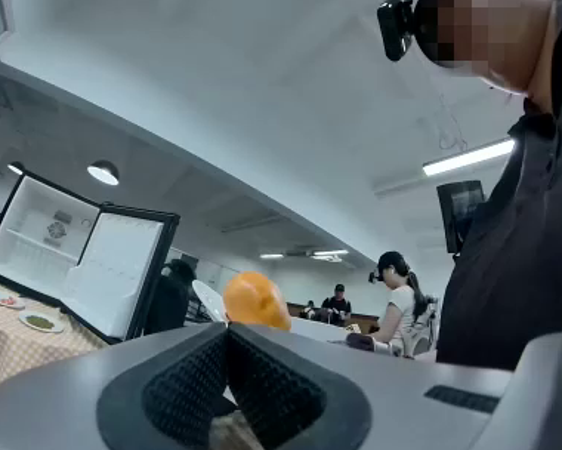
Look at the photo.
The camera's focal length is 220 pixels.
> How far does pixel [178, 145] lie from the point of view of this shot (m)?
1.797 metres
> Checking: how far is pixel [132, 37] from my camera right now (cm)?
154.0 centimetres
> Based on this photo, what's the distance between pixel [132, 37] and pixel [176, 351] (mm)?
2888 millimetres
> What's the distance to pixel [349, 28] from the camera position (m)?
1.946 metres
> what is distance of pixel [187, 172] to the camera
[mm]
3390 millimetres
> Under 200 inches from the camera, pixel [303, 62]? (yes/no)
yes
